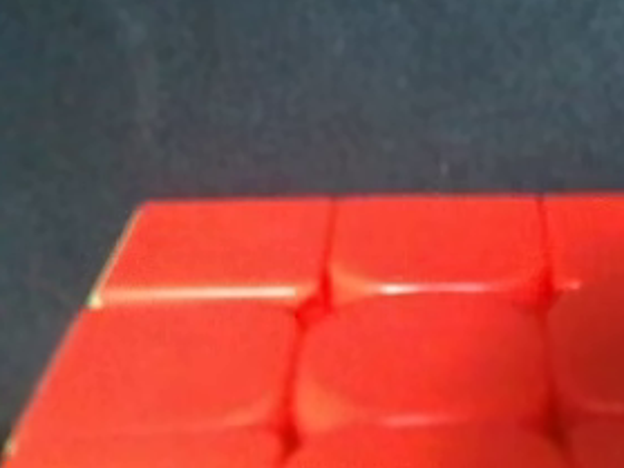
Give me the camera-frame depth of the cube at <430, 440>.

9.1 cm or so.

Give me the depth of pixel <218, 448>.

9.3 cm or so.

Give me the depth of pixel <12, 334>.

13.4 cm or so.

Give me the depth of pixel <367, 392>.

9.7 cm or so.

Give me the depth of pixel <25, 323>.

13.4 cm or so.

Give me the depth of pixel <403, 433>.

9.2 cm or so.

